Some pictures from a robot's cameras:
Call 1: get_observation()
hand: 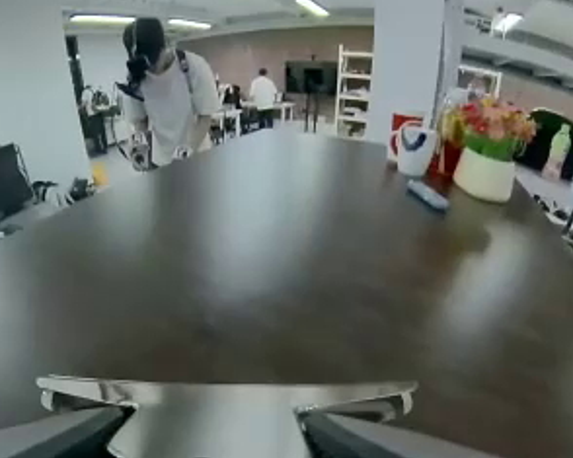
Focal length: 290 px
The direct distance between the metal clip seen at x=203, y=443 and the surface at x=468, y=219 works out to 501mm.
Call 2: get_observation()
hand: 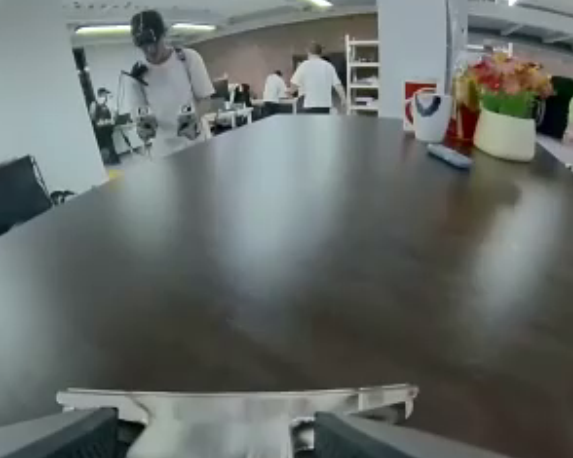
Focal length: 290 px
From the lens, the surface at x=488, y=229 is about 274mm away.
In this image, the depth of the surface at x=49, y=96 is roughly 2582mm.
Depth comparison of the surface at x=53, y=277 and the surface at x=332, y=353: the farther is the surface at x=53, y=277.
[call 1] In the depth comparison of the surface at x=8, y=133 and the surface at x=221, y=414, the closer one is the surface at x=221, y=414.
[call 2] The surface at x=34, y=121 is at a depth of 2470mm.
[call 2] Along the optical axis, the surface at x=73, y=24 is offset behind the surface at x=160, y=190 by 2571mm.
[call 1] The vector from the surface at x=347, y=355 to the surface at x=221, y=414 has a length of 145mm.
